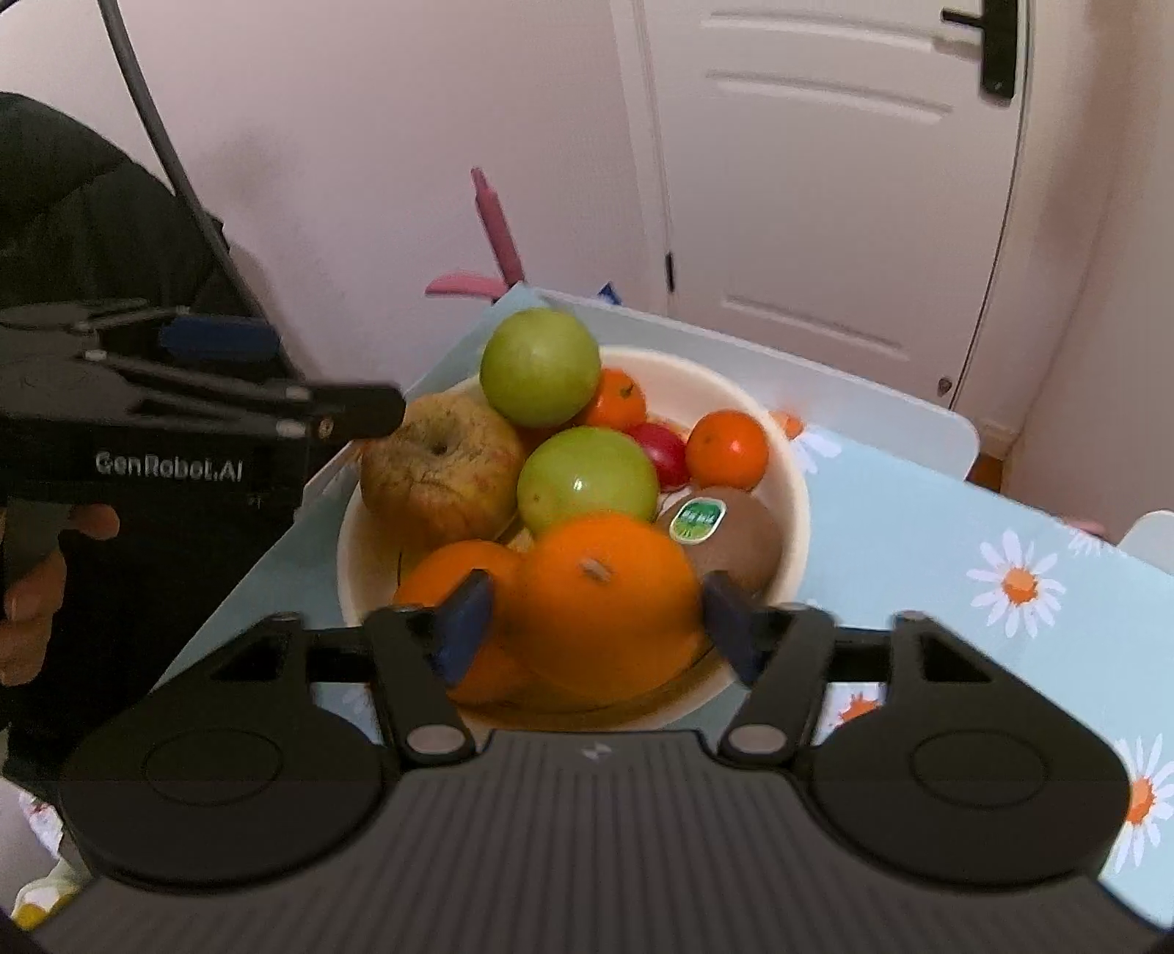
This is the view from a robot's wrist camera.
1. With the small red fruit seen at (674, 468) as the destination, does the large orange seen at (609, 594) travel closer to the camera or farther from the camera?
Farther.
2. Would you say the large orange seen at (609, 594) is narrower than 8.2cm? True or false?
True.
